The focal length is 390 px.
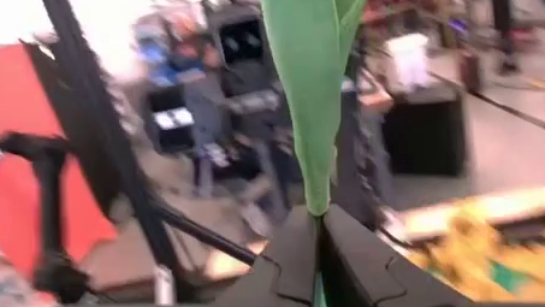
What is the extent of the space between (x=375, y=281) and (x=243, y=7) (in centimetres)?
30.6

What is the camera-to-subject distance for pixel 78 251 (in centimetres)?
300.6

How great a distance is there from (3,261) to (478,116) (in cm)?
376.9

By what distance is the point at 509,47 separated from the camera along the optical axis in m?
4.312

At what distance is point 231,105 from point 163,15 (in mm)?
4388

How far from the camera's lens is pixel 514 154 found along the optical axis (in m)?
2.682

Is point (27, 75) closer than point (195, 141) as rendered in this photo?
No

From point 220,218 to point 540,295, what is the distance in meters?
2.142

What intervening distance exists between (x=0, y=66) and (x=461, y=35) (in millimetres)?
4626

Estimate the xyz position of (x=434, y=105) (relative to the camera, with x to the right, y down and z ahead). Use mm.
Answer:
(1037, -306, 2482)

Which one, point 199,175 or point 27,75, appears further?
point 27,75

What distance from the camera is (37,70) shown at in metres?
3.106

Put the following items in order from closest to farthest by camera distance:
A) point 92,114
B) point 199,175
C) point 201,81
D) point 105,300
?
point 201,81 → point 92,114 → point 105,300 → point 199,175

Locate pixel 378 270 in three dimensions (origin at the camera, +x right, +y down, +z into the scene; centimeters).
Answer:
(1.8, 2.0, 6.7)

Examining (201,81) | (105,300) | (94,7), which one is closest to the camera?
(201,81)

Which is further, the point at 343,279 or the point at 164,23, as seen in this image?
the point at 164,23

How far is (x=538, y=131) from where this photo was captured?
2.879 metres

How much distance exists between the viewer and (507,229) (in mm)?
688

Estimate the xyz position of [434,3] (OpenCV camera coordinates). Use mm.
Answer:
(1933, -1787, 4635)

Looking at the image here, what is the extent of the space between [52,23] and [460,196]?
2425mm

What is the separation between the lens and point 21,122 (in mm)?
2749

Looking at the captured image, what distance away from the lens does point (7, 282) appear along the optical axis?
2277 mm

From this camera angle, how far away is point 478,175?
2578 mm
